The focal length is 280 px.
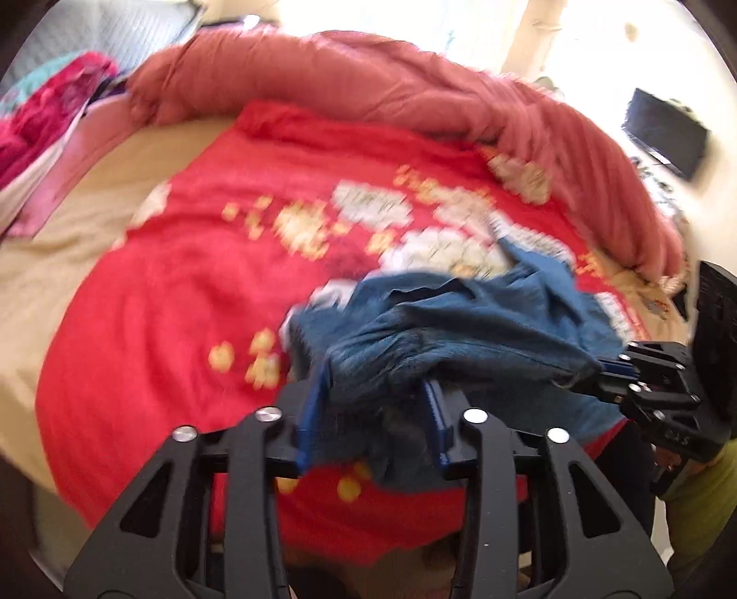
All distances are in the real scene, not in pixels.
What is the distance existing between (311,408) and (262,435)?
0.020 metres

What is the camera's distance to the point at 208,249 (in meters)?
0.234

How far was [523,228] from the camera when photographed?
0.474 m

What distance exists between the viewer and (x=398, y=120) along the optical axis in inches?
21.66

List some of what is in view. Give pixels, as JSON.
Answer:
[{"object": "screen", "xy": [665, 134]}]

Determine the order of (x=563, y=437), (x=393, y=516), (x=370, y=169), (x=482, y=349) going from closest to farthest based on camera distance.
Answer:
(x=563, y=437)
(x=482, y=349)
(x=393, y=516)
(x=370, y=169)

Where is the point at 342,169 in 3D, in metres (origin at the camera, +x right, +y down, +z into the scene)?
(-0.043, -0.208, 0.442)

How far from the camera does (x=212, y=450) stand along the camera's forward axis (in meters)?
0.063

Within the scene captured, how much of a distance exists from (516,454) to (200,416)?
0.522ft

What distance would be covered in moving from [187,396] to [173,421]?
1.9 centimetres

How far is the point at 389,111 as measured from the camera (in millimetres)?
539

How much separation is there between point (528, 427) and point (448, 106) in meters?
0.652

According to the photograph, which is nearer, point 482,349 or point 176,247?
point 482,349

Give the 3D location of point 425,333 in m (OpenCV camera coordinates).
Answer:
(0.024, 0.017, 0.118)

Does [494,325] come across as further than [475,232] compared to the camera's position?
No

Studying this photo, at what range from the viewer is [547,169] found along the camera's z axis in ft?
1.971

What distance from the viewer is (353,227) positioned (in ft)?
1.091

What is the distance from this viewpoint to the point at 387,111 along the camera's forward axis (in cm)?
53.8
